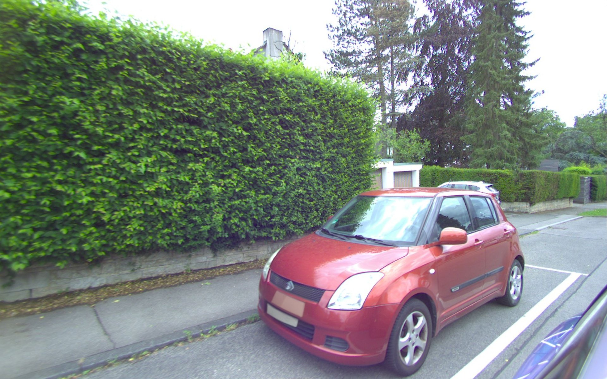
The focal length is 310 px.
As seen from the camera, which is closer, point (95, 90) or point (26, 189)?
point (26, 189)

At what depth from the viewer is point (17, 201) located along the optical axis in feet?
10.9

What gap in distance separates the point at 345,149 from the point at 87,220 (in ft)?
15.2

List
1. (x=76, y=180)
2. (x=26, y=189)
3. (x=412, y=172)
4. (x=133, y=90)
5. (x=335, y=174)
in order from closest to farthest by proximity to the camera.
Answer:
1. (x=26, y=189)
2. (x=76, y=180)
3. (x=133, y=90)
4. (x=335, y=174)
5. (x=412, y=172)

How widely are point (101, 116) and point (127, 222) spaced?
130cm

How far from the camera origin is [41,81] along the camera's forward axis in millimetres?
3375

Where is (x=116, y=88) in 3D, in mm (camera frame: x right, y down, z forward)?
(-2177, -1115, 3730)

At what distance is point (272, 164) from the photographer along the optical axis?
5507 millimetres

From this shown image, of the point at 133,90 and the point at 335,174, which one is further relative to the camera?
the point at 335,174

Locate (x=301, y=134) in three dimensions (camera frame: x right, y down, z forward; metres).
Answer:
(0.04, -0.90, 5.70)

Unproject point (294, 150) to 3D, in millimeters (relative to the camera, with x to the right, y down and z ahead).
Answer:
(-93, -613, 5684)

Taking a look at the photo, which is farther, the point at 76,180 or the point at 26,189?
the point at 76,180

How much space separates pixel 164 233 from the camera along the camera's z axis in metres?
4.35

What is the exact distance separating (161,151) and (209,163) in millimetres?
710

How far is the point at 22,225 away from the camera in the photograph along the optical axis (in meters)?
3.39

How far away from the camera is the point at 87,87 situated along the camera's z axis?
369 centimetres

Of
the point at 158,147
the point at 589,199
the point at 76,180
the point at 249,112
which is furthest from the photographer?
the point at 589,199

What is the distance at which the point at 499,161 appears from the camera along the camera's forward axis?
18543mm

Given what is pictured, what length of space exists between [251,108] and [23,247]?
3.30m

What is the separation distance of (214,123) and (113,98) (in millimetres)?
1320

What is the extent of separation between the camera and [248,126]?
506 centimetres

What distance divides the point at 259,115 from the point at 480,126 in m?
18.6

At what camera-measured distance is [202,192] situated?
4702mm
